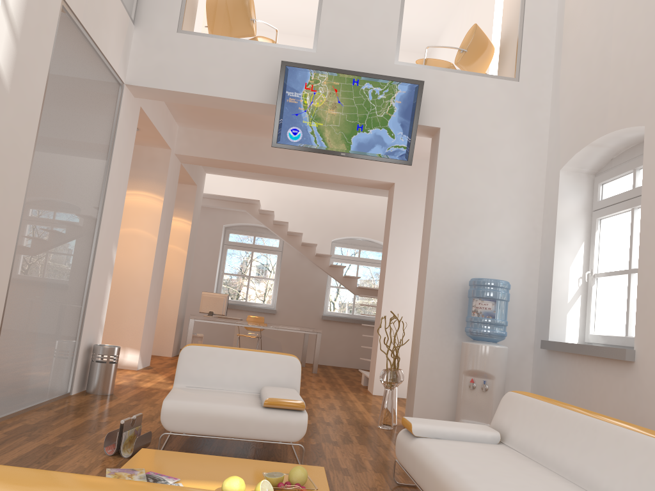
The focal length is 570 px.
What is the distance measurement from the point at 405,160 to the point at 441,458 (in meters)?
3.38

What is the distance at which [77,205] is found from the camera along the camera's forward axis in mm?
4793

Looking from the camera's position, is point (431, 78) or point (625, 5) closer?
point (625, 5)

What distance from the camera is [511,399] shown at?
3.47m

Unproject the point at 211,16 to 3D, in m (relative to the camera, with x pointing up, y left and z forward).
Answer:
(2.30, 1.17, 5.71)

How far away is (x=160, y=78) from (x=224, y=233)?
6775 millimetres

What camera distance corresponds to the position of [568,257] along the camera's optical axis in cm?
534

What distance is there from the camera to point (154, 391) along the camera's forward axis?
591 cm

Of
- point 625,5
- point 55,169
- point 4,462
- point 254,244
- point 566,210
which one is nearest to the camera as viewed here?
point 4,462

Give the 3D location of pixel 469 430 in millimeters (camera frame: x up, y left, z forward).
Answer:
(-1074, -822, 3290)

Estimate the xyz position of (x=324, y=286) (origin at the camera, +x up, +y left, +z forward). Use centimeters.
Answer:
(-85, 6, 1185)

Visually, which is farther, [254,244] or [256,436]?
[254,244]

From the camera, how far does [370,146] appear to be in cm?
555

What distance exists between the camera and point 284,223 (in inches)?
430

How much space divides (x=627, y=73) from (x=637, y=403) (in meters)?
2.52

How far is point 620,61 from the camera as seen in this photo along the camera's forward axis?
4596 millimetres

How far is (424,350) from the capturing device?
5444mm

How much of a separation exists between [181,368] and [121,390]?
2032 mm

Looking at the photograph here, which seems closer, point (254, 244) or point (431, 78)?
point (431, 78)

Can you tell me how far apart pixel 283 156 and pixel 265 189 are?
13.1 feet

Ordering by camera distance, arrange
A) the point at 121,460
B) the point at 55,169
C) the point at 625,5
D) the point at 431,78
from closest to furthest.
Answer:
the point at 121,460 < the point at 55,169 < the point at 625,5 < the point at 431,78

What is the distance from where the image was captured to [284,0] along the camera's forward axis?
5.79 meters

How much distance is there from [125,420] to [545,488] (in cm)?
238
